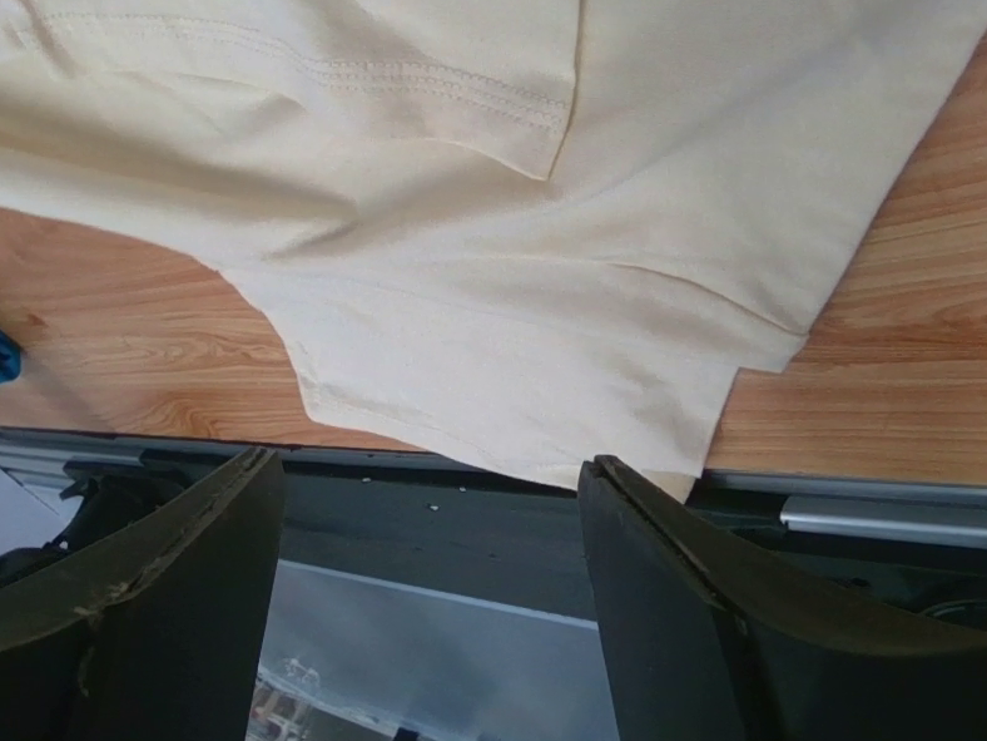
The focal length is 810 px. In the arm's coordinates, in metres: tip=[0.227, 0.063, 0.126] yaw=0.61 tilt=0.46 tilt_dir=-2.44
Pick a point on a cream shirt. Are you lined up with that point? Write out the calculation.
Cream shirt: at (486, 161)
Spot straight below the gripper: (623, 113)
Error right in the image ≈ -0.038 m
Error up in the image ≈ -0.028 m
Image right, in the arm's axes = (cos(yaw), sin(yaw)) = (cos(0.61), sin(0.61)) = (0.820, 0.573)
Image up, in the arm's axes = (-sin(yaw), cos(yaw)) = (-0.573, 0.820)
Move = error right × image right + error up × image up = -0.038 × (0.820, 0.573) + (-0.028) × (-0.573, 0.820) = (-0.015, -0.045) m
Target = tip + move = (0.227, 0.063) + (-0.015, -0.045) = (0.212, 0.018) m
Distance to move = √((-0.015)² + (-0.045)²) = 0.047 m
Lined up (within 0.02 m)? 0.047 ≥ 0.02, so no
